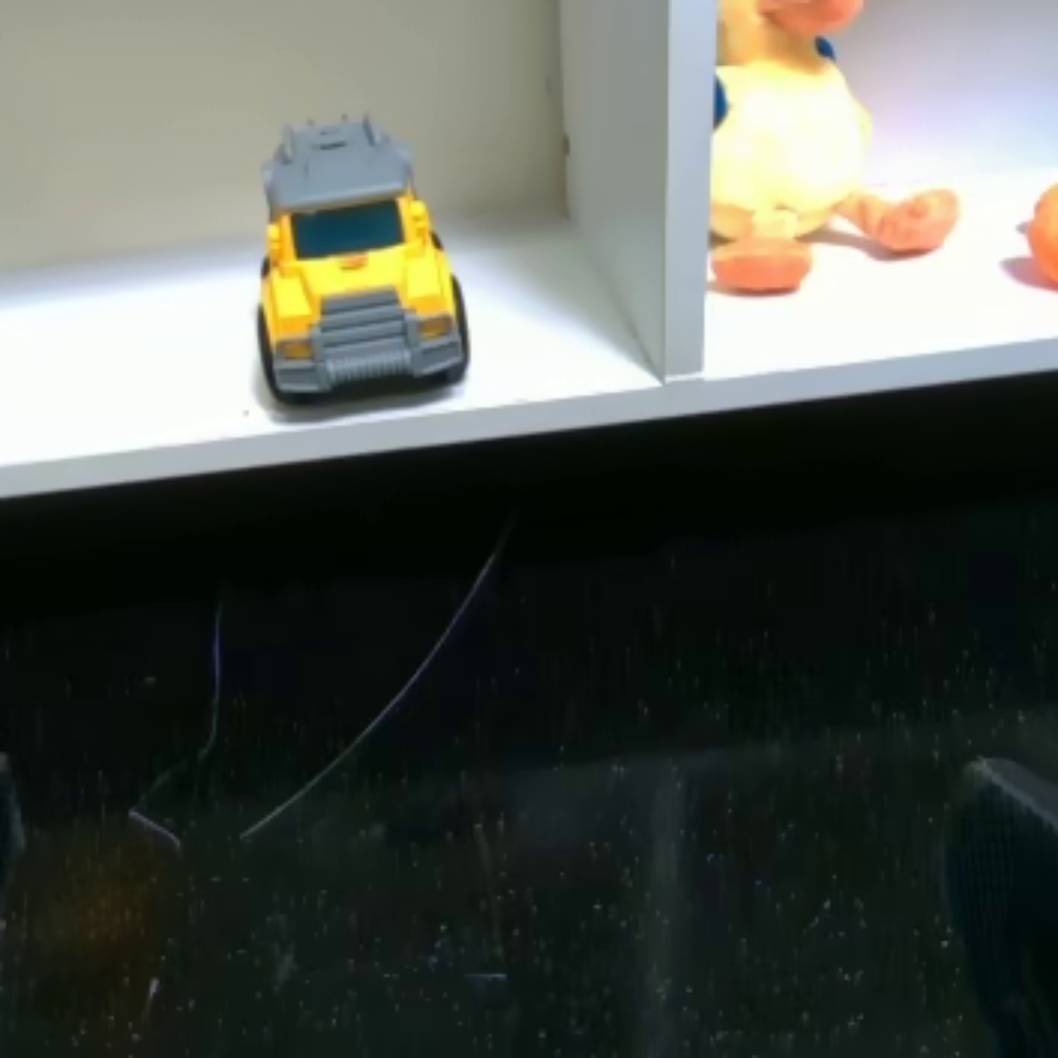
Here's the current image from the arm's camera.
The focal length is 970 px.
Q: The yellow truck width? Tell me briefly.
A: Side to side, the width of the yellow truck is about 5.3 centimeters.
Q: What is the distance between the camera and the yellow duck plush located at 795,127? Tell me briefly.
A: Looking through the camera, the yellow duck plush located at 795,127 is about 32.5 centimeters away.
